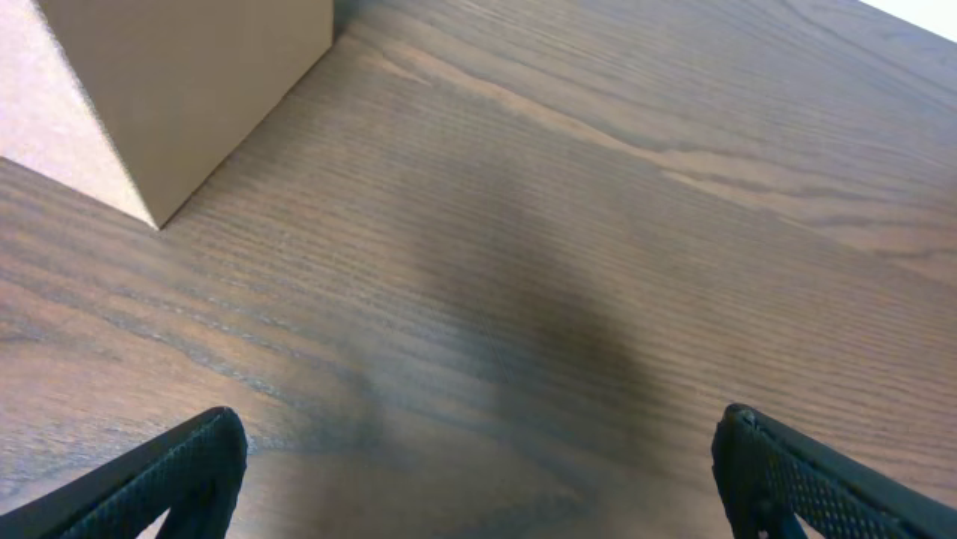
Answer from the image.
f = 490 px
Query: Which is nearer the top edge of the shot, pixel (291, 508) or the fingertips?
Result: the fingertips
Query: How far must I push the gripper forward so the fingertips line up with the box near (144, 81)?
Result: roughly 80 mm
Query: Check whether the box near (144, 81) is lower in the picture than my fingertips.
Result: no
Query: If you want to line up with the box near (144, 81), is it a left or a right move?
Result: left
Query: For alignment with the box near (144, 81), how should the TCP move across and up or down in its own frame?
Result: left by 99 mm, up by 62 mm
